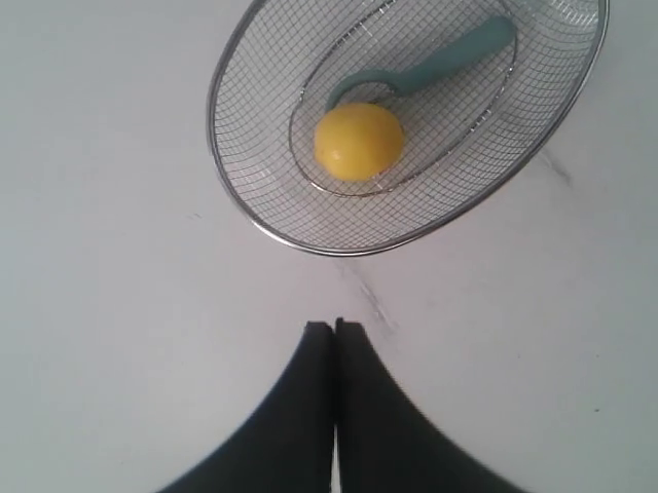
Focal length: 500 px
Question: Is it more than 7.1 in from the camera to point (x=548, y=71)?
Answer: yes

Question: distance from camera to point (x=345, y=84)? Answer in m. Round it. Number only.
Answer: 0.41

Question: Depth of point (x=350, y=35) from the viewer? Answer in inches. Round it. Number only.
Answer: 16

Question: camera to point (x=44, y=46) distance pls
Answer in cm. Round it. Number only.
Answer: 45

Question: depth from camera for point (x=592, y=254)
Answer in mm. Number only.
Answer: 389

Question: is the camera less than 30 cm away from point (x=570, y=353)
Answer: no

